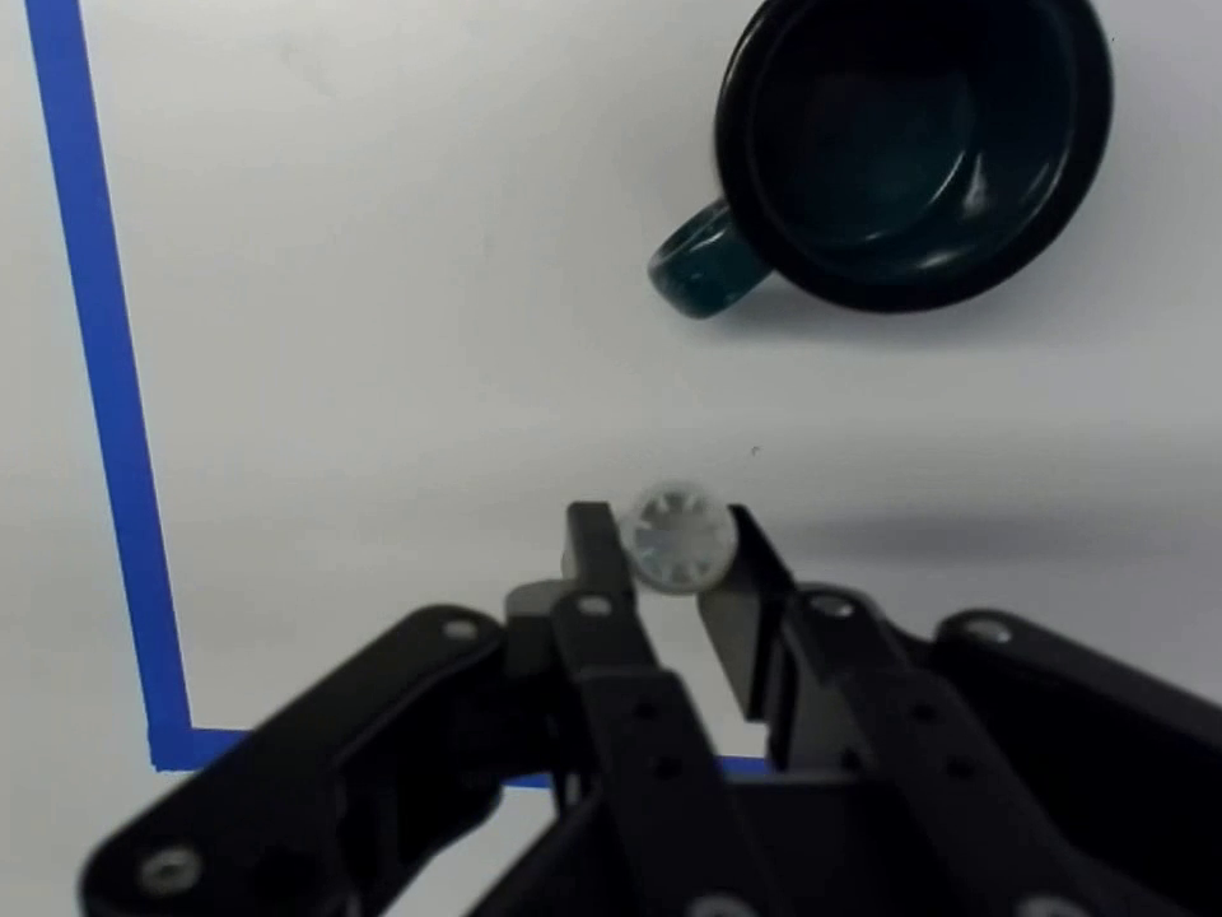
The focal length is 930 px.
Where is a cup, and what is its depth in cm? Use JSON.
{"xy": [917, 110], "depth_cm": 32.2}
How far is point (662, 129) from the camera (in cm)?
34.6
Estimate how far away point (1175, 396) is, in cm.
34.6
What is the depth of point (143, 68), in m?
0.37
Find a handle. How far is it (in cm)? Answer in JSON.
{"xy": [708, 269], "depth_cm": 28.7}
